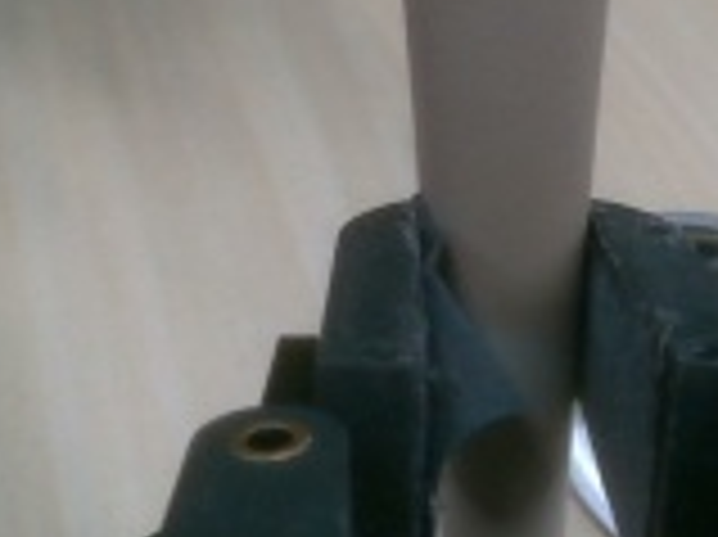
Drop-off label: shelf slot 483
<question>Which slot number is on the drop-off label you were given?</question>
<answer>Slot 483</answer>
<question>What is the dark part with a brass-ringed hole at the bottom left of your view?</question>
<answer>It looks like part of your own gripper.</answer>
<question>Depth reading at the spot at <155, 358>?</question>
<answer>0.278m.</answer>
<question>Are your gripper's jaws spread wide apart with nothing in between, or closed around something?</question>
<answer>Closed around something</answer>
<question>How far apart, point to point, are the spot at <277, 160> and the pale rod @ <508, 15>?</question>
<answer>0.256m.</answer>
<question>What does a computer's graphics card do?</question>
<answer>It processes and produces the images that are shown on a screen.</answer>
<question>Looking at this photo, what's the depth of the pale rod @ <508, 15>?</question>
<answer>0.077m.</answer>
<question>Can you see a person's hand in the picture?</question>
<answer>No, there isn't one.</answer>
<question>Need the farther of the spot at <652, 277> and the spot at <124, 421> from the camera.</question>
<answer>The spot at <124, 421>.</answer>
